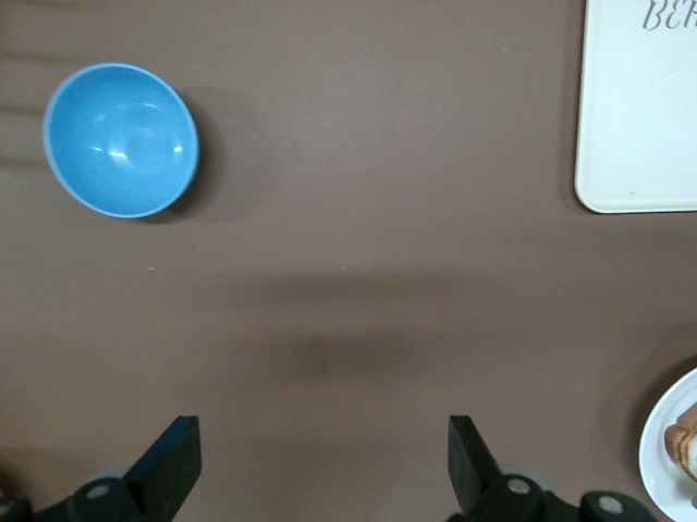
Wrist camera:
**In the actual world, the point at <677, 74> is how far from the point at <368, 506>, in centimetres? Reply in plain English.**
My estimate is 57.9 centimeters.

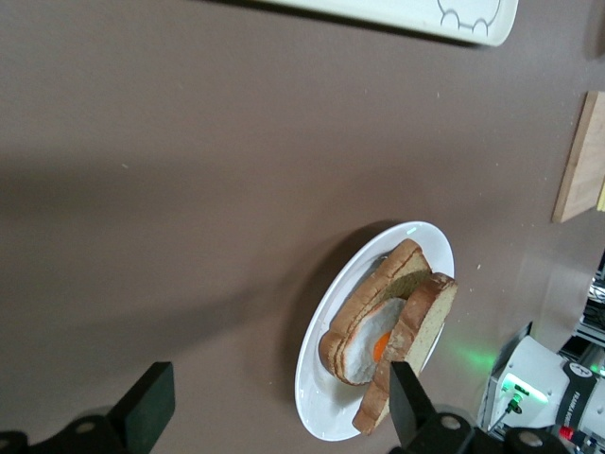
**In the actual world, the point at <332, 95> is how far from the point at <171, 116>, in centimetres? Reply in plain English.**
My estimate is 11.9 centimeters.

